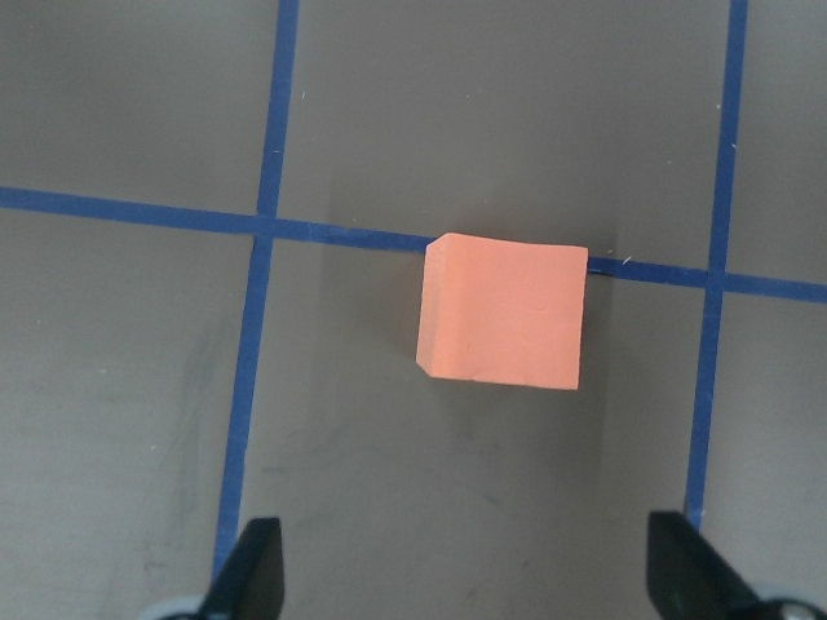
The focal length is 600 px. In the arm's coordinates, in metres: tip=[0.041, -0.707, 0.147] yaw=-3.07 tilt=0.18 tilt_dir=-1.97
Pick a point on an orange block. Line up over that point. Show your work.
Orange block: at (500, 319)
Where the gripper would land: (418, 444)
Gap right in the picture ≈ 0.028 m
Gap up in the picture ≈ 0.060 m
Picture right, in the arm's axes = (cos(yaw), sin(yaw)) = (cos(-3.07), sin(-3.07)) = (-0.997, -0.072)
Picture up, in the arm's axes = (-sin(yaw), cos(yaw)) = (0.072, -0.997)
Move = gap right × picture right + gap up × picture up = 0.028 × (-0.997, -0.072) + 0.060 × (0.072, -0.997) = (-0.024, -0.062) m
New position = tip + move = (0.041, -0.707) + (-0.024, -0.062) = (0.017, -0.769) m
Distance to move = √((-0.024)² + (-0.062)²) = 0.066 m
Already lined up (within 0.02 m)? 0.066 ≥ 0.02, so no
